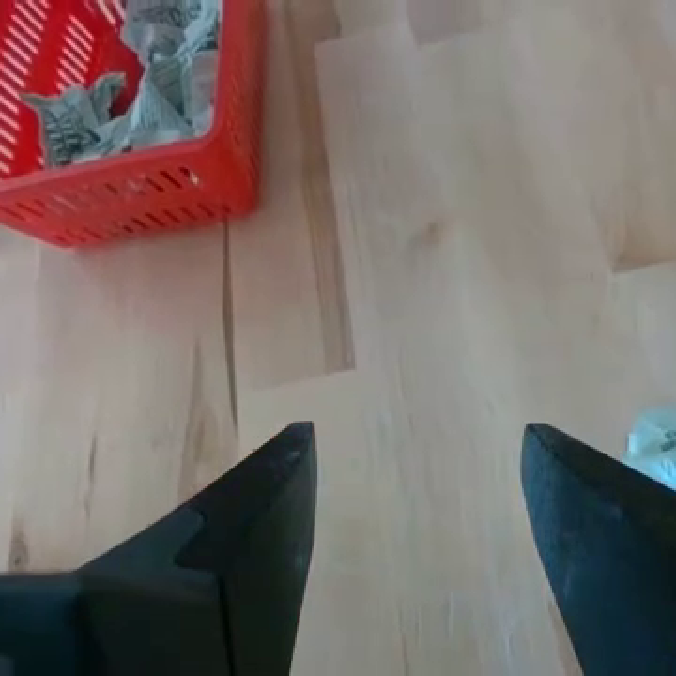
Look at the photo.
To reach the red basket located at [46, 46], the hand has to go left.
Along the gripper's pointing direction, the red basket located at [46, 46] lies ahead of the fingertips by 19.5 cm.
